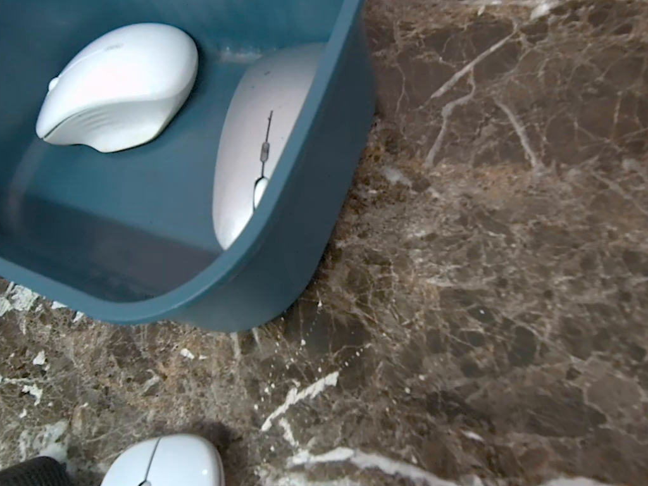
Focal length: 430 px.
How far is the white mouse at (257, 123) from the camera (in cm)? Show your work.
Physical size ≈ 9.1 cm
Edges: (214, 228), (289, 48)
Size in pixels = √((289 - 214)² + (228 - 48)²) = 195 px
Distance = focal length · physical size / size in pixels = 430 · 9.1 / 195 = 20.1 cm
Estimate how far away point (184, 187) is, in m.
0.229
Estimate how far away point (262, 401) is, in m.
0.178
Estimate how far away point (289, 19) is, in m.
0.211
